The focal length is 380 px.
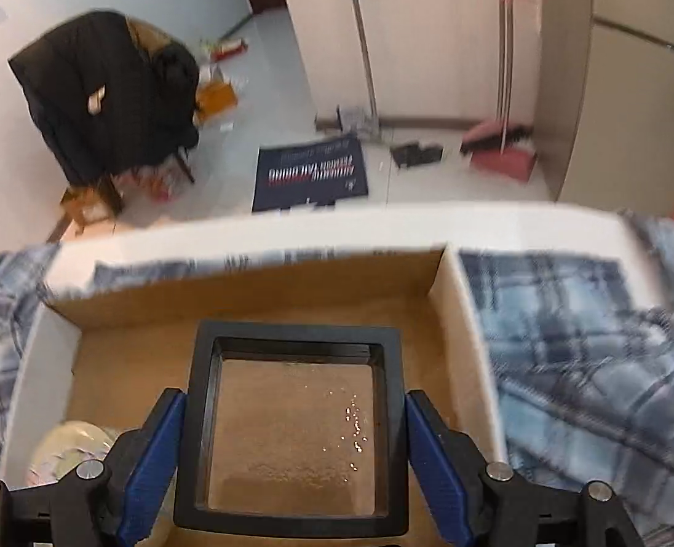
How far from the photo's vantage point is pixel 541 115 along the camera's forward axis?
3.958 feet

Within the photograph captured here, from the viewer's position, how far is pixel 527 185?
4.091 feet

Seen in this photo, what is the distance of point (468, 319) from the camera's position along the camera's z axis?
0.144m

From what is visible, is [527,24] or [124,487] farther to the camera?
[527,24]

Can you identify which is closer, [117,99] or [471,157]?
[117,99]

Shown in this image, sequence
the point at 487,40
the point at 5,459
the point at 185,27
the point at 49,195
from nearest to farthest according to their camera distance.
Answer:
the point at 5,459, the point at 487,40, the point at 49,195, the point at 185,27

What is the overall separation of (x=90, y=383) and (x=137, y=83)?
1.176m

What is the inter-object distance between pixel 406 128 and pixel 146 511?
64.29 inches

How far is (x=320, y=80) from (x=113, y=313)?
146.8 centimetres

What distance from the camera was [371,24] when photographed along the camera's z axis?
45.52 inches

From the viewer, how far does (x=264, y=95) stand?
1.968 m

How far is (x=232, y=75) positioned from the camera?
229.1 centimetres

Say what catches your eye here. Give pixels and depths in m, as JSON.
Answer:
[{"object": "badge", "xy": [65, 449], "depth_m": 0.122}]

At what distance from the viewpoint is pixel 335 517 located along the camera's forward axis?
90mm

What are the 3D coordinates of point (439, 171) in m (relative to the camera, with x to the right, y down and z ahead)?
(0.386, -0.378, 1.341)

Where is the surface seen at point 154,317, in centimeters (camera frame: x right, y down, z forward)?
(-10.5, 2.5, 20.1)

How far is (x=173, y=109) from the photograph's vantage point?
1150 millimetres

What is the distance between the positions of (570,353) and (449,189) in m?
1.201
